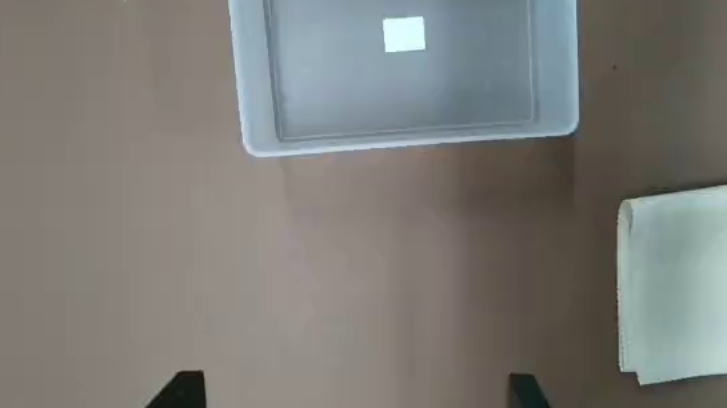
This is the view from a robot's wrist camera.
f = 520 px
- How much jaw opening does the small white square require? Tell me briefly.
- I'd put it at 4.6cm.
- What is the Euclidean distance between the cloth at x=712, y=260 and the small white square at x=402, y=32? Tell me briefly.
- It comes to 44.5cm.
